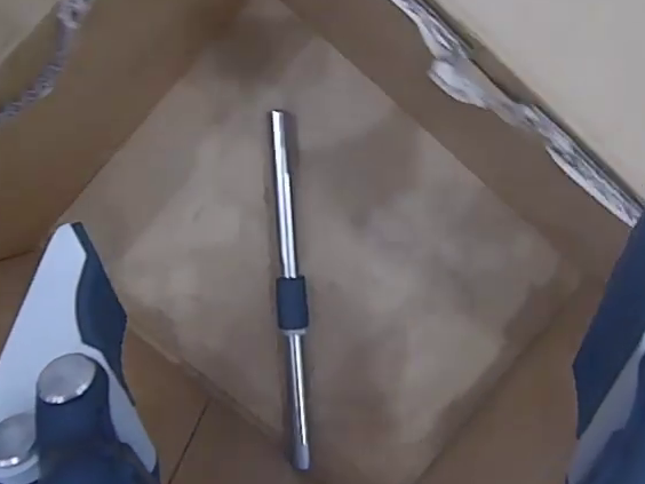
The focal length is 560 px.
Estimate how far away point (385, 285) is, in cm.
35.9
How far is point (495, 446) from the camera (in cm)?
32.4
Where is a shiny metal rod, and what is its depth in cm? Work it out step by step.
Location: (284, 132)
Opposite edges: (277, 110), (303, 470)
Span in the image = √((303 − 277)² + (470 − 110)²) = 361 px
Actual span ≈ 22.2 cm
Depth = focal length × actual span ÷ span in the image = 560 × 22.2 ÷ 361 = 34.4 cm
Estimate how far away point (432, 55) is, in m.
0.226
